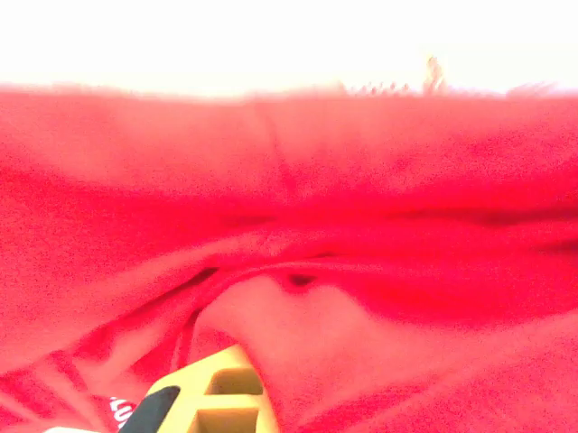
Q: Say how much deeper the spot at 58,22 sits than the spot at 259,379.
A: Estimated 0.199 meters.
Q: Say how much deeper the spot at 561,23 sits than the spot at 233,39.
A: Estimated 0.150 meters.
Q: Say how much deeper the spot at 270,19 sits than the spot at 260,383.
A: Estimated 0.337 meters.
